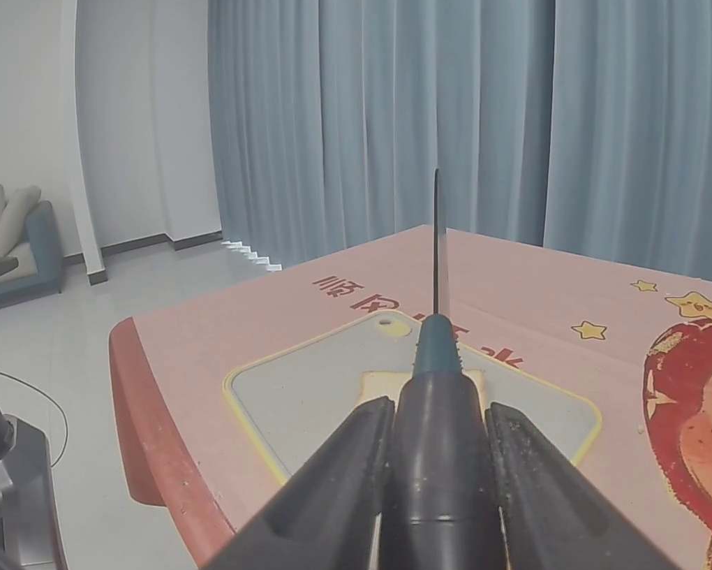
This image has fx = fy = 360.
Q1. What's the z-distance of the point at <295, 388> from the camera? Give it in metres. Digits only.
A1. 0.310

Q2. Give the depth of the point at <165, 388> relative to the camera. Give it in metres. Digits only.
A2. 0.321

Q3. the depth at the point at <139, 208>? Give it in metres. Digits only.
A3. 3.247

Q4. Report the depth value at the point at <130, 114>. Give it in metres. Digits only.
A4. 2.902

